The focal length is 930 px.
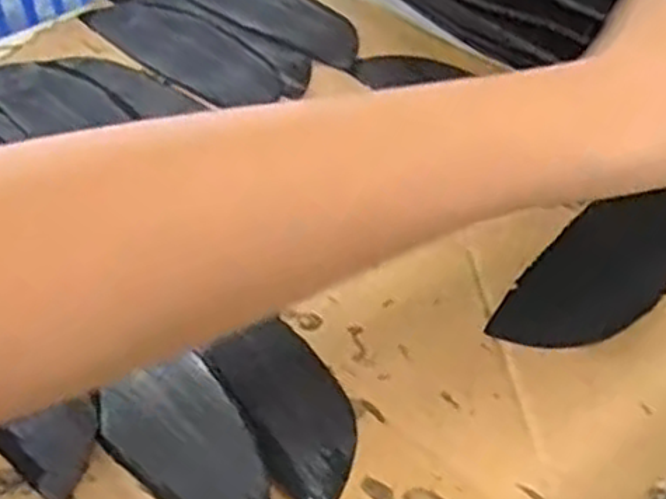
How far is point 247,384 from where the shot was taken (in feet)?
1.11

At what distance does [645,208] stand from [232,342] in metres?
0.19

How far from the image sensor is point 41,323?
221 mm

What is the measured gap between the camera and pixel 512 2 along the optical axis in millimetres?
458

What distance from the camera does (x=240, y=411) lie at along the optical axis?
0.32 meters

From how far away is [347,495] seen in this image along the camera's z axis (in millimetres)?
327

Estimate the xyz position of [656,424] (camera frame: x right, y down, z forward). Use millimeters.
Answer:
(119, 64, 344)

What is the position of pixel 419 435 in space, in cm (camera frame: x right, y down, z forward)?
(3.2, 6.8, 34.2)

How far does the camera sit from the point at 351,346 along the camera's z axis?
0.37 meters

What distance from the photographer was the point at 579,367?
0.36 meters

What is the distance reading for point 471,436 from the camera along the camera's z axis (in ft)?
1.12

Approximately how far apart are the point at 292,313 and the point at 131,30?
0.22 meters

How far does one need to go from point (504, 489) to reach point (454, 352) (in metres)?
0.06

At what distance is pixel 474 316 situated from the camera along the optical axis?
0.38 m

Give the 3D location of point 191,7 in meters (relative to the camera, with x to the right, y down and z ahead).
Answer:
(-0.081, -0.137, 0.532)
